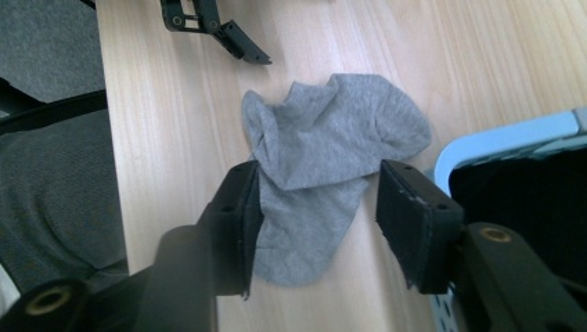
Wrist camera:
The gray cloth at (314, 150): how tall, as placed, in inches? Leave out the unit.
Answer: 1.3
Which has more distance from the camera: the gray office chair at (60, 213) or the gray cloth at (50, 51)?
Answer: gray cloth
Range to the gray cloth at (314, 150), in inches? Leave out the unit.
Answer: 8.1
